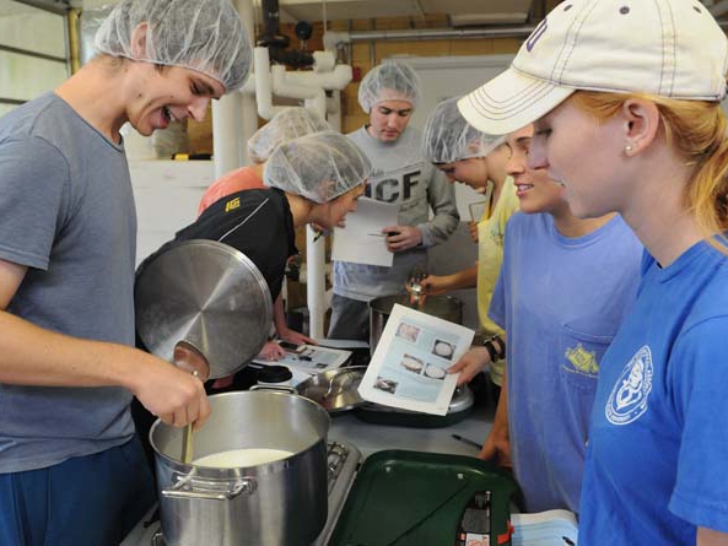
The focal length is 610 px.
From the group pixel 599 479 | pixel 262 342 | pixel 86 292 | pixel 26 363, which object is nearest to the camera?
pixel 599 479

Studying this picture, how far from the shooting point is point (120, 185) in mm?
997

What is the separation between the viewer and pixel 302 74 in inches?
113

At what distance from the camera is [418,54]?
13.7 ft

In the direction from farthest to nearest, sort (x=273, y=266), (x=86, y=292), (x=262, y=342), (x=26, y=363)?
(x=273, y=266) → (x=262, y=342) → (x=86, y=292) → (x=26, y=363)

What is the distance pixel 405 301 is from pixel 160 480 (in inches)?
42.4

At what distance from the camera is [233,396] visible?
1062 mm

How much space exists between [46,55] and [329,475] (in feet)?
15.7

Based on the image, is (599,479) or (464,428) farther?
(464,428)

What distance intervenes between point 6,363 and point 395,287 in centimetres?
182

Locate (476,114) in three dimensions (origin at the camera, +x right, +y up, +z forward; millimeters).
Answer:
(129, 181, 694)

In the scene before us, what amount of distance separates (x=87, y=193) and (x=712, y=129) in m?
0.81

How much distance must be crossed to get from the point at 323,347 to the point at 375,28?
3016mm

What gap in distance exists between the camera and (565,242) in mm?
1066

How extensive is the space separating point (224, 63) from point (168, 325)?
51cm

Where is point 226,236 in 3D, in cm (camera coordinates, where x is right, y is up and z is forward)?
(-31, 8, 136)

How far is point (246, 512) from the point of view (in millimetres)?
757

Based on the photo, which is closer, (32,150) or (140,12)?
(32,150)

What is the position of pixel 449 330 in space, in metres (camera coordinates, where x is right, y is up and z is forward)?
(0.20, -0.13, 1.41)

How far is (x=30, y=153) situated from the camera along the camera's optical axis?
812 millimetres

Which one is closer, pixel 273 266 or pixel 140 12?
pixel 140 12

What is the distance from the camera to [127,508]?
1077 mm

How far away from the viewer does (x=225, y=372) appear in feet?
3.92
